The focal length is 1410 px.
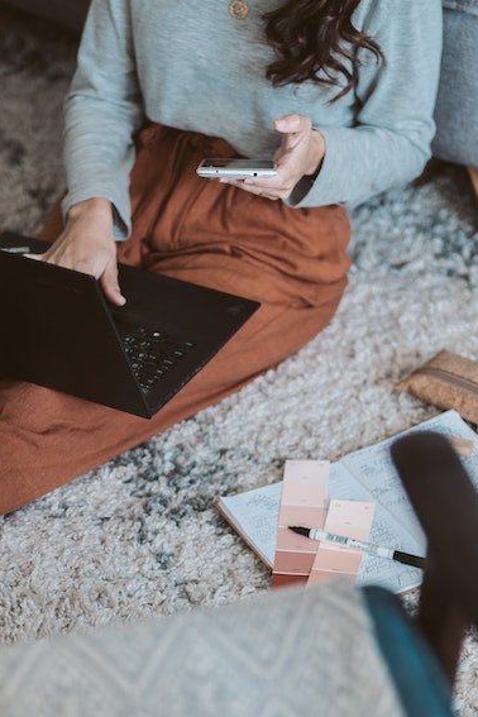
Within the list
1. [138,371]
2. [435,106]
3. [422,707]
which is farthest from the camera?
[435,106]

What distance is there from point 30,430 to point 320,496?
1.10 feet

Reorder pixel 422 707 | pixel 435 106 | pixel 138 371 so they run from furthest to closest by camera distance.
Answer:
pixel 435 106 → pixel 138 371 → pixel 422 707

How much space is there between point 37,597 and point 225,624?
26.8 inches

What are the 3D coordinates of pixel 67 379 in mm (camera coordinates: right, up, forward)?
(-190, -24, 1563)

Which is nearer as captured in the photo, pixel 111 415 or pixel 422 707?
pixel 422 707

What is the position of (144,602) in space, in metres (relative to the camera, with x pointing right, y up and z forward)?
(-0.10, -0.26, 1.51)

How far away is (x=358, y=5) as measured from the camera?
1658 mm

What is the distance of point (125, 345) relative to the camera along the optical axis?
1.65 metres

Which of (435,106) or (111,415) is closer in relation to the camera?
(111,415)

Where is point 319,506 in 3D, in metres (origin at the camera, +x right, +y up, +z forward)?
(0.09, -0.17, 1.59)

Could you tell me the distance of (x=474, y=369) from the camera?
5.77ft

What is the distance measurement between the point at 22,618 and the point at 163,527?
20 cm

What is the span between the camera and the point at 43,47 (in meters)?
2.44

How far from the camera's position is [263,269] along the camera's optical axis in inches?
69.2

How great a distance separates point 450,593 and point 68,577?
2.44 feet

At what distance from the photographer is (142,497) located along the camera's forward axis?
164 cm

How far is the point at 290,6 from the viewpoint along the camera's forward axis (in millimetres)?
1620

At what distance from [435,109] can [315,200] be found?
1.07 ft

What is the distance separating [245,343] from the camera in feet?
5.71

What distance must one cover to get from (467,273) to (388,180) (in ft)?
0.86

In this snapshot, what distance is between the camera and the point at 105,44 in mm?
1797

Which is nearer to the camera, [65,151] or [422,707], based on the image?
[422,707]
